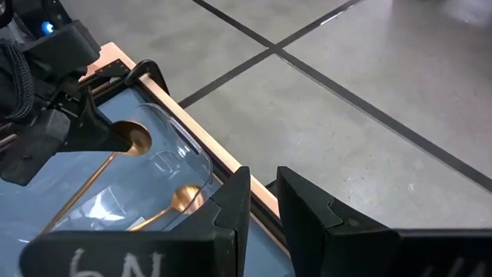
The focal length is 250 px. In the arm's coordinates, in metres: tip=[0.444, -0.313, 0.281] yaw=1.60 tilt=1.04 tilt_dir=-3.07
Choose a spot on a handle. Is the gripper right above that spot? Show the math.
Handle: pixel (79, 195)
Where the gripper would land: below the image
Gap right in the image ≈ -0.297 m
Gap up in the image ≈ 0.122 m
Image right, in the arm's axes = (cos(yaw), sin(yaw)) = (cos(1.60), sin(1.60)) = (-0.029, 1.000)
Image up, in the arm's axes = (-sin(yaw), cos(yaw)) = (-1.000, -0.029)
Move = gap right · image right + gap up · image up = -0.297 · (-0.029, 1.000) + 0.122 · (-1.000, -0.029) = (-0.113, -0.301) m
Goal = tip + move = (0.444, -0.313) + (-0.113, -0.301) = (0.331, -0.614) m
Distance to move = √((-0.113)² + (-0.301)²) = 0.322 m
Lined up (within 0.02 m)? 0.322 ≥ 0.02, so no
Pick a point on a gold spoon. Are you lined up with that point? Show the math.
Gold spoon: pixel (128, 129)
Where the gripper would land: below the image
Gap right in the image ≈ -0.151 m
Gap up in the image ≈ 0.128 m
Image right, in the arm's axes = (cos(yaw), sin(yaw)) = (cos(1.60), sin(1.60)) = (-0.029, 1.000)
Image up, in the arm's axes = (-sin(yaw), cos(yaw)) = (-1.000, -0.029)
Move = gap right · image right + gap up · image up = -0.151 · (-0.029, 1.000) + 0.128 · (-1.000, -0.029) = (-0.124, -0.155) m
Goal = tip + move = (0.444, -0.313) + (-0.124, -0.155) = (0.320, -0.468) m
Distance to move = √((-0.124)² + (-0.155)²) = 0.198 m
Lined up (within 0.02 m)? 0.198 ≥ 0.02, so no
